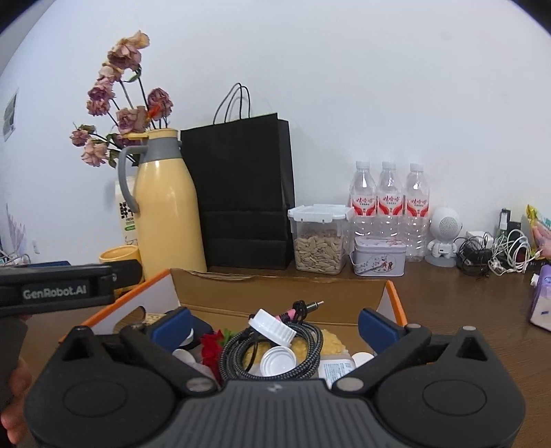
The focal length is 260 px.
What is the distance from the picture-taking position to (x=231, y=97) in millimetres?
572

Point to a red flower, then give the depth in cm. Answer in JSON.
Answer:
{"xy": [211, 346], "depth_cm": 21.7}

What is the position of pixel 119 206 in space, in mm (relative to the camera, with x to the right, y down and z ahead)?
(-384, -103, 536)

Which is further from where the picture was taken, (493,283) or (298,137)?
(298,137)

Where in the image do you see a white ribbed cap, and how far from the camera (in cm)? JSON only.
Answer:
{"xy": [272, 326], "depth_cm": 19.6}

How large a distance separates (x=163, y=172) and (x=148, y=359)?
0.45 meters

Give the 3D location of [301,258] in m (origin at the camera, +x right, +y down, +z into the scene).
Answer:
(0.052, 0.020, 0.525)

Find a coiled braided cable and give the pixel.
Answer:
(310, 348)

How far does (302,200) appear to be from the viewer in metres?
0.62

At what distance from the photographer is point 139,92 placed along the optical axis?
2.058 feet

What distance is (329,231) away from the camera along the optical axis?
1.592ft

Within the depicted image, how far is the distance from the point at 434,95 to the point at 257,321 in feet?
2.07

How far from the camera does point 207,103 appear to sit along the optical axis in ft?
1.95

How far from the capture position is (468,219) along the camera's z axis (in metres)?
0.51

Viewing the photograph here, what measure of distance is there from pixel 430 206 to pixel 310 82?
16.36 inches

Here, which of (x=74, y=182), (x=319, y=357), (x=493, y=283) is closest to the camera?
(x=319, y=357)

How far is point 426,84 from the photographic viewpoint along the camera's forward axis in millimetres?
443

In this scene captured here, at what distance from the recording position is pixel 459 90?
1.370 ft

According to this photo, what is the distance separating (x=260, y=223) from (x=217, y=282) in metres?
0.21
